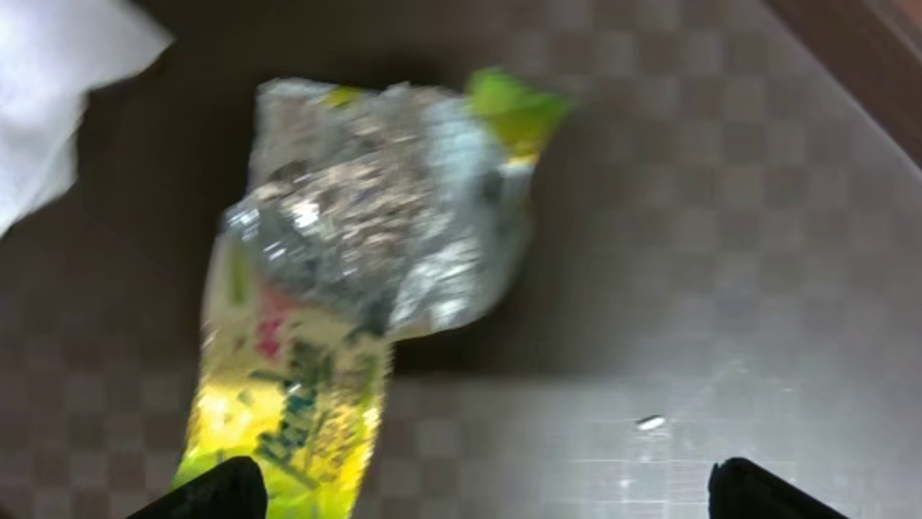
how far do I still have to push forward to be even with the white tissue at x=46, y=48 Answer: 88 mm more.
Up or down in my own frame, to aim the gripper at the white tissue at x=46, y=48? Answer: Move up.
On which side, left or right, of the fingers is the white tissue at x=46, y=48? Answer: Easy: left.
